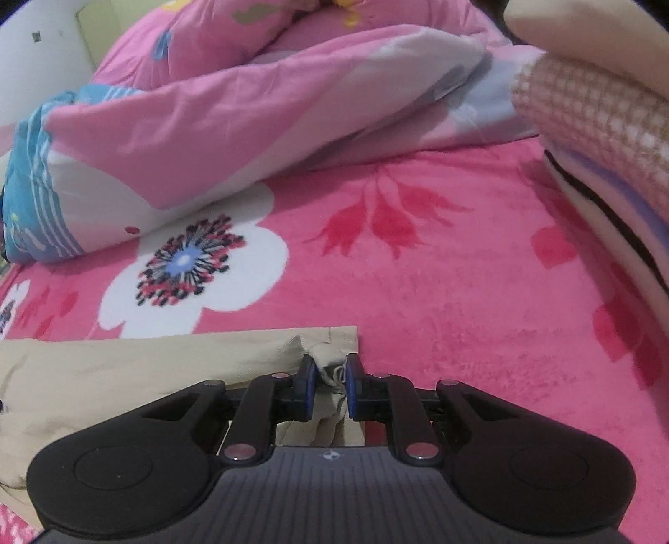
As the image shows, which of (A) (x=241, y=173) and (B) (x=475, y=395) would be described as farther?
(A) (x=241, y=173)

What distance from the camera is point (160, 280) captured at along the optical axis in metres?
0.334

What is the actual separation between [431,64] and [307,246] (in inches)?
10.27

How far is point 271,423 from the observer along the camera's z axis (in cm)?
7.0

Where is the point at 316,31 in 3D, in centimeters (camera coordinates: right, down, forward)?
(-1.8, -33.2, 30.8)

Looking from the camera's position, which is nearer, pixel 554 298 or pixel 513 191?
pixel 554 298

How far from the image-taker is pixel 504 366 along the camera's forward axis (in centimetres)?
15.4

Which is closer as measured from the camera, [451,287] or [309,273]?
[451,287]

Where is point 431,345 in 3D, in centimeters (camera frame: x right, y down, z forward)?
(6.2, 3.6, 18.1)

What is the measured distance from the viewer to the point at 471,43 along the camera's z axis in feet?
1.013

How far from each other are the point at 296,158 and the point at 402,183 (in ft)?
0.380

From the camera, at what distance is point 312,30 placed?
30.9 cm

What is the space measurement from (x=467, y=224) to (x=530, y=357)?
0.454 ft

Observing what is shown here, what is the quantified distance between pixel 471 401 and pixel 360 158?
0.311 meters

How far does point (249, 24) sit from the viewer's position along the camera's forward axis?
29.2 centimetres

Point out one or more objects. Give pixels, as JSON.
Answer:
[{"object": "hem", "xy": [330, 366]}]

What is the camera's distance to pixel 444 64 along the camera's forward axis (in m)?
0.292

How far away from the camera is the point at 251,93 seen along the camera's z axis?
0.815ft
